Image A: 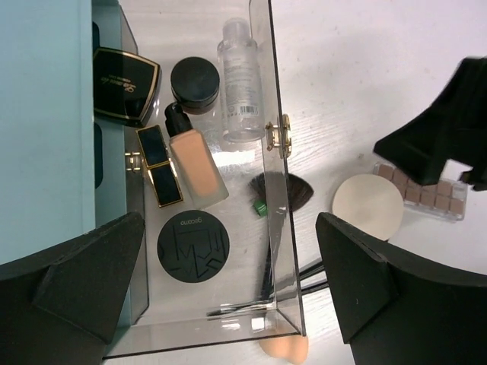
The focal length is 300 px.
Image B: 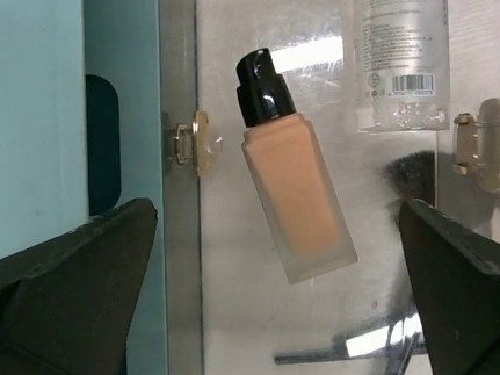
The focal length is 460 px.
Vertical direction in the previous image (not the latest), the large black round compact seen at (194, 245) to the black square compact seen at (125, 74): up.
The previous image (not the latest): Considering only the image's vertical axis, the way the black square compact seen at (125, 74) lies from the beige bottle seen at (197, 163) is up.
